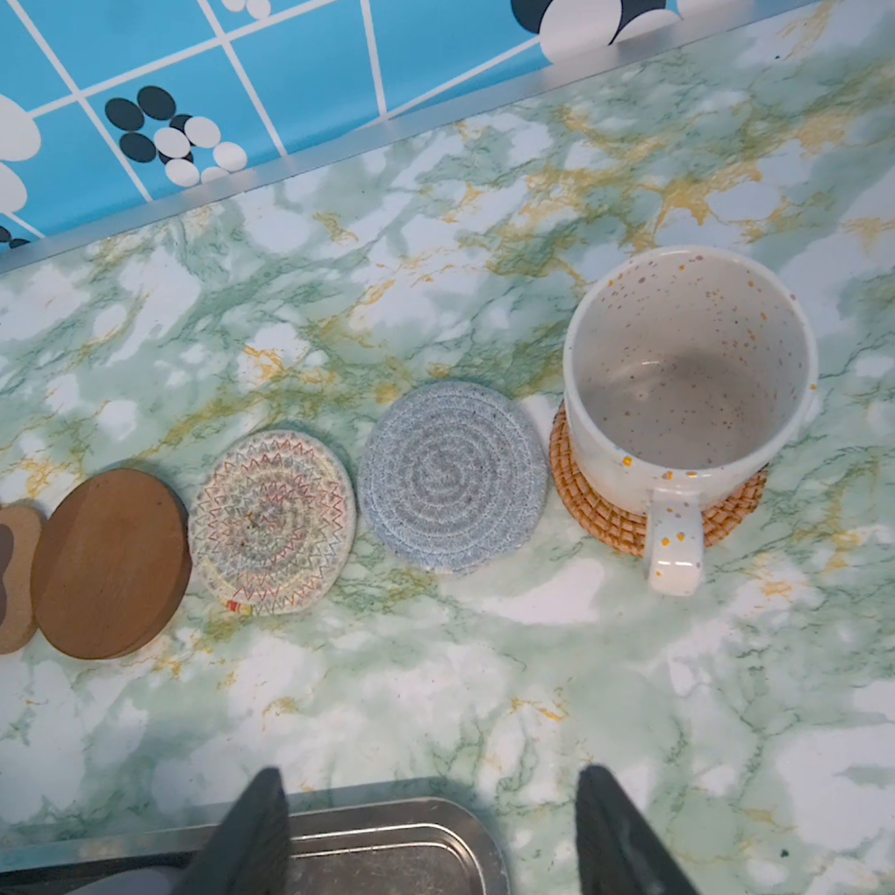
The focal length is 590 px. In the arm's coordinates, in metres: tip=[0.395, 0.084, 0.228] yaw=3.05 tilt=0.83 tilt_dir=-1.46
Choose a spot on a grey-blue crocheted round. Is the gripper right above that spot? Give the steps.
Grey-blue crocheted round: at (454, 475)
Going straight down, the gripper lands at: (509, 728)
Error right in the image ≈ -0.023 m
Error up in the image ≈ 0.123 m
Image right, in the arm's axes = (cos(yaw), sin(yaw)) = (cos(3.05), sin(3.05)) = (-0.996, 0.091)
Image up, in the arm's axes = (-sin(yaw), cos(yaw)) = (-0.091, -0.996)
Move = error right * image right + error up * image up = -0.023 * (-0.996, 0.091) + 0.123 * (-0.091, -0.996) = (0.012, -0.125) m
Target = tip + move = (0.395, 0.084) + (0.012, -0.125) = (0.407, -0.041) m
Distance to move = sqrt(0.012^2 + (-0.125)^2) = 0.126 m
Lined up (within 0.02 m)? 0.126 >= 0.02, so no
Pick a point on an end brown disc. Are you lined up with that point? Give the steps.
End brown disc: at (110, 570)
Going straight down, the gripper lands at: (509, 728)
Error right in the image ≈ -0.237 m
Error up in the image ≈ 0.079 m
Image right, in the arm's axes = (cos(yaw), sin(yaw)) = (cos(3.05), sin(3.05)) = (-0.996, 0.091)
Image up, in the arm's axes = (-sin(yaw), cos(yaw)) = (-0.091, -0.996)
Move = error right * image right + error up * image up = -0.237 * (-0.996, 0.091) + 0.079 * (-0.091, -0.996) = (0.229, -0.100) m
Target = tip + move = (0.395, 0.084) + (0.229, -0.100) = (0.624, -0.016) m
Distance to move = sqrt(0.229^2 + (-0.100)^2) = 0.250 m
Lined up (within 0.02 m)? 0.250 >= 0.02, so no
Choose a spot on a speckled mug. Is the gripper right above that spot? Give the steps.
Speckled mug: at (689, 347)
Going straight down, the gripper lands at: (509, 728)
Error right in the image ≈ 0.098 m
Error up in the image ≈ 0.168 m
Image right, in the arm's axes = (cos(yaw), sin(yaw)) = (cos(3.05), sin(3.05)) = (-0.996, 0.091)
Image up, in the arm's axes = (-sin(yaw), cos(yaw)) = (-0.091, -0.996)
Move = error right * image right + error up * image up = 0.098 * (-0.996, 0.091) + 0.168 * (-0.091, -0.996) = (-0.113, -0.158) m
Target = tip + move = (0.395, 0.084) + (-0.113, -0.158) = (0.282, -0.074) m
Distance to move = sqrt((-0.113)^2 + (-0.158)^2) = 0.194 m
Lined up (within 0.02 m)? 0.194 >= 0.02, so no
